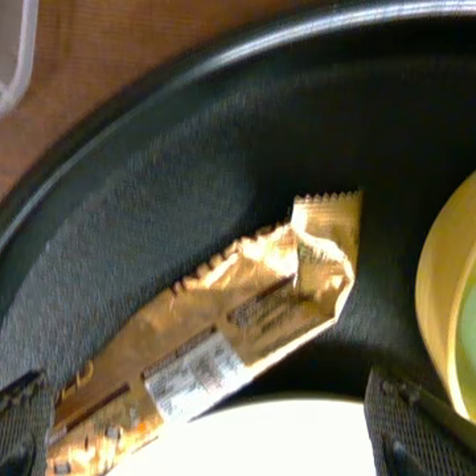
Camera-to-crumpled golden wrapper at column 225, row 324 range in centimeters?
14.4 cm.
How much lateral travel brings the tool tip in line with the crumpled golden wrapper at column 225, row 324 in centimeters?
0.5 cm to the right.
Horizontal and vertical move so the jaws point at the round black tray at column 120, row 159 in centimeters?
3.0 cm to the left and 3.2 cm up.
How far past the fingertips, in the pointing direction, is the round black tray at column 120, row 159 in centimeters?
7.2 cm.
